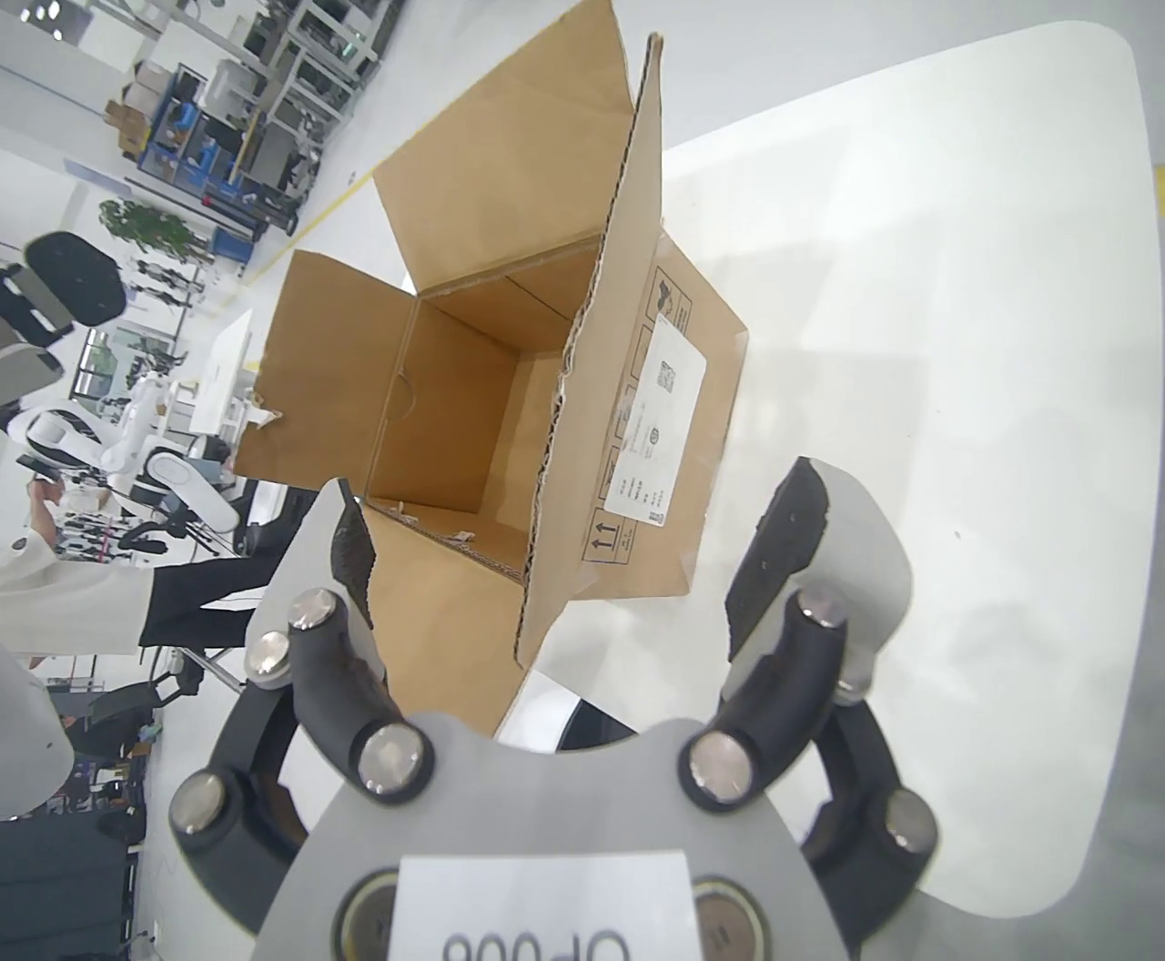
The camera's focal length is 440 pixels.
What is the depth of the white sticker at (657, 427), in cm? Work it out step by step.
Actual size ~ 12.4 cm
Opposite edges: (633, 518), (683, 334)
Apparent size = sqrt((683 - 633)**2 + (518 - 334)**2) = 191 px
Distance = focal length * actual size / apparent size = 440 * 12.4 / 191 = 28.6 cm
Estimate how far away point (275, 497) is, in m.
2.08
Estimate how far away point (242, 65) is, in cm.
413.0
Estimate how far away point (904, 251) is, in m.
0.30
